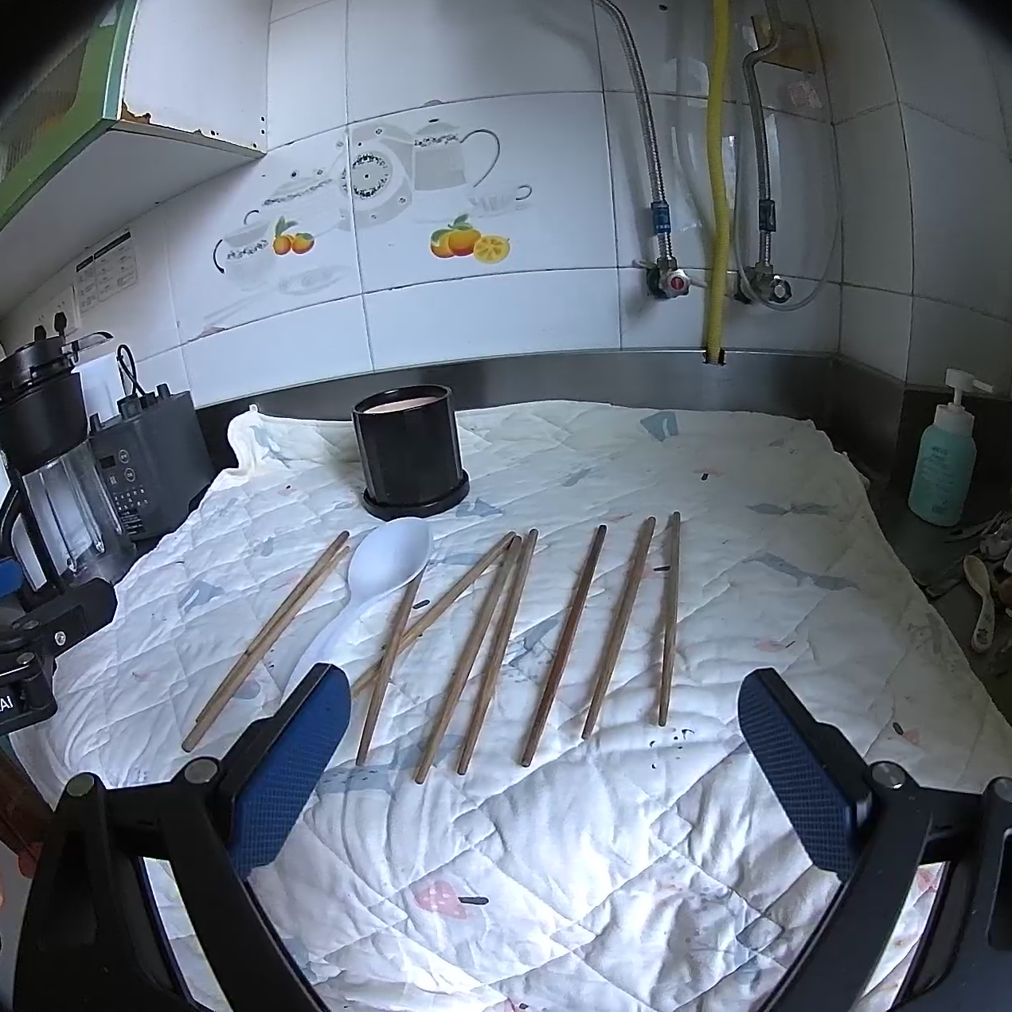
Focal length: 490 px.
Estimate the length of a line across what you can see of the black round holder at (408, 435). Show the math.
Physical size ≈ 9.8 cm
Opposite edges: (361, 459), (459, 446)
Size in pixels = √((459 − 361)² + (459 − 446)²) = 99 px
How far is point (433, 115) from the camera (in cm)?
44.4
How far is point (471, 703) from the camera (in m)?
0.26
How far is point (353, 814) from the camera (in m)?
0.20
